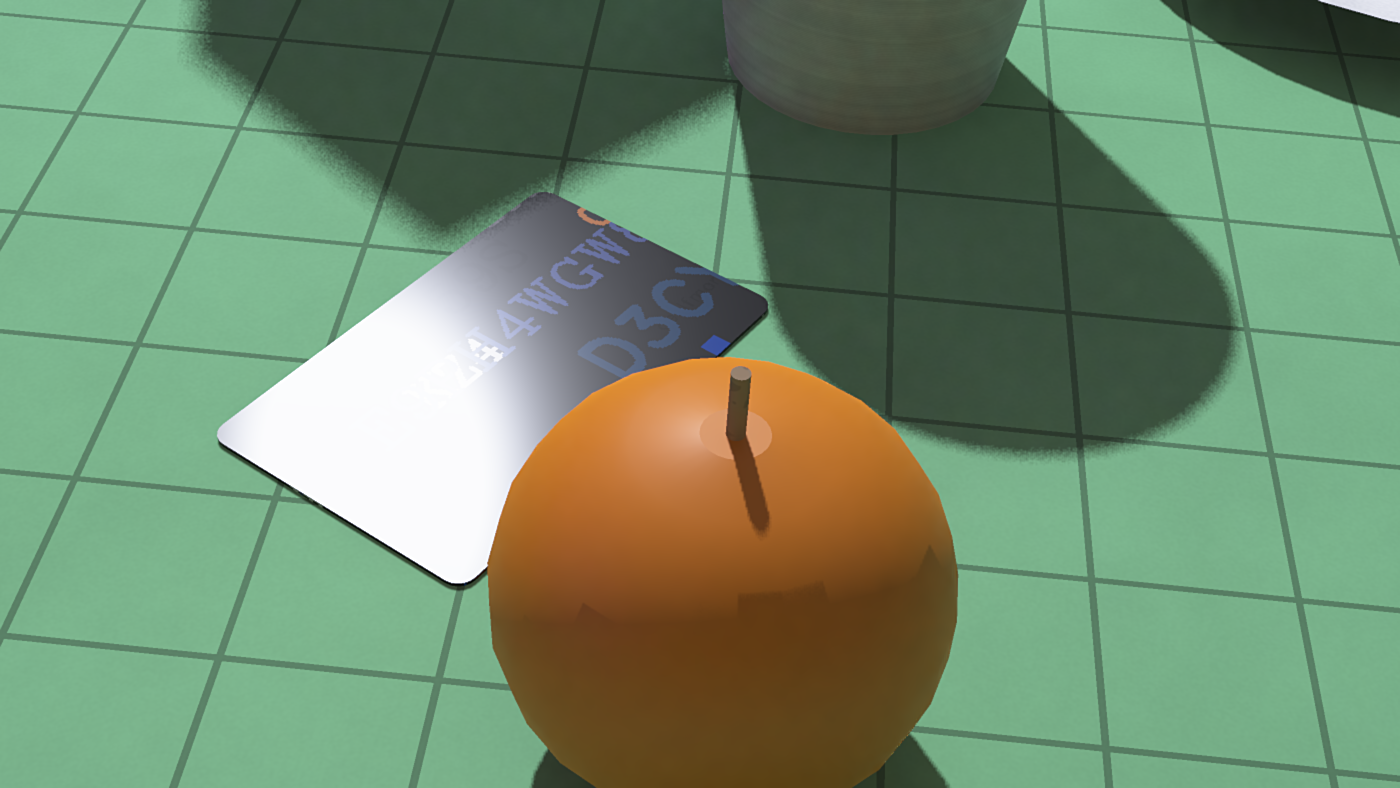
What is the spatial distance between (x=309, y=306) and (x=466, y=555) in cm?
6.7

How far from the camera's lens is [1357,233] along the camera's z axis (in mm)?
360

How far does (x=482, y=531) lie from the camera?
291 mm

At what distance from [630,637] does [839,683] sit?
1.01 inches

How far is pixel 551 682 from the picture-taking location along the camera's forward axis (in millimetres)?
228

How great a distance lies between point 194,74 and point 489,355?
106 mm

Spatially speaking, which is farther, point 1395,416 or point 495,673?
point 1395,416

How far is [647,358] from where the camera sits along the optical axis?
1.059 ft

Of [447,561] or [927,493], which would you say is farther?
[447,561]

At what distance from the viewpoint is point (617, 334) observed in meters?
0.327

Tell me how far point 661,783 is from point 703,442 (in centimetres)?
4.2

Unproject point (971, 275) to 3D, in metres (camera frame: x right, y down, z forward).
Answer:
(0.050, -0.022, 0.345)

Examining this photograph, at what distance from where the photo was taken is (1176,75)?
39.8 centimetres

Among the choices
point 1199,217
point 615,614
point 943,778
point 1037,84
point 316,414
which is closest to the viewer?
point 615,614

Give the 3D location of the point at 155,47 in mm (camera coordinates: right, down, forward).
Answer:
(-113, -72, 386)

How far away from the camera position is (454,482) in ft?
0.981

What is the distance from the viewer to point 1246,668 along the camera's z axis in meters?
0.280
